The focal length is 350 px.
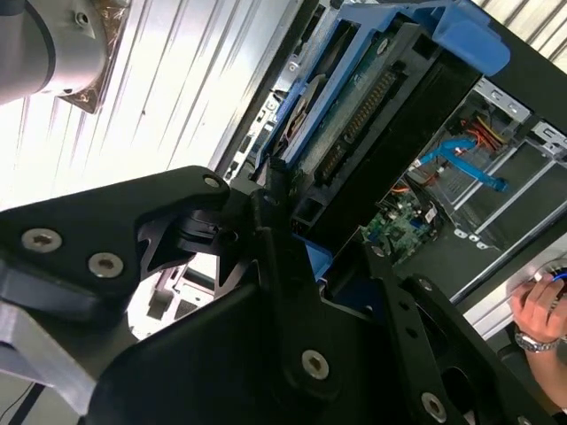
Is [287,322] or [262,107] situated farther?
[262,107]

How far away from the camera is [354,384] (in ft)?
0.241

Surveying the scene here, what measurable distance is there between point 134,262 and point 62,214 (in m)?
0.019

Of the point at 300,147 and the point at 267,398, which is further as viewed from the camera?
the point at 300,147

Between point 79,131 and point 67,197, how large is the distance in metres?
0.536

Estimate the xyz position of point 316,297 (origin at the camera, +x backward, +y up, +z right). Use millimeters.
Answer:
(-83, -21, 8)

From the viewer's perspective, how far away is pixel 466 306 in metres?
0.440

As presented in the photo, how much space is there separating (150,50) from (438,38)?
0.466 m

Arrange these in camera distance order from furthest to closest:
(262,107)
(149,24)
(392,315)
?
(149,24) > (262,107) > (392,315)

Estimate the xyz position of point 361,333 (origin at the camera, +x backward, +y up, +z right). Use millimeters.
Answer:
(-89, -31, 20)

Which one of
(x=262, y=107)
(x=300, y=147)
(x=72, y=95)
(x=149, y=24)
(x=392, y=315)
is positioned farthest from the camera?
(x=72, y=95)

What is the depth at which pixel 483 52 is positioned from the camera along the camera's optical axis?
92 millimetres

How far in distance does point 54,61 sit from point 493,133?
46.8 centimetres

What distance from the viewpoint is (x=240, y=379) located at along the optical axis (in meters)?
0.065

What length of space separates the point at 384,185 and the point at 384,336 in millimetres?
49

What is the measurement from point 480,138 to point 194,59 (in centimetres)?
36.5

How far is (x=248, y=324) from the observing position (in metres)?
0.077

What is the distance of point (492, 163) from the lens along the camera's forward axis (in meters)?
0.379

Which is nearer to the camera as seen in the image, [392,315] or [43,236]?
[43,236]

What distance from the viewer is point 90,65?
0.446m

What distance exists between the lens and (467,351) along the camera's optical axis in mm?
101

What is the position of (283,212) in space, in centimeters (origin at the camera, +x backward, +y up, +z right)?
(-11.8, -0.1, 0.0)

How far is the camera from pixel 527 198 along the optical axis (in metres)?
0.423
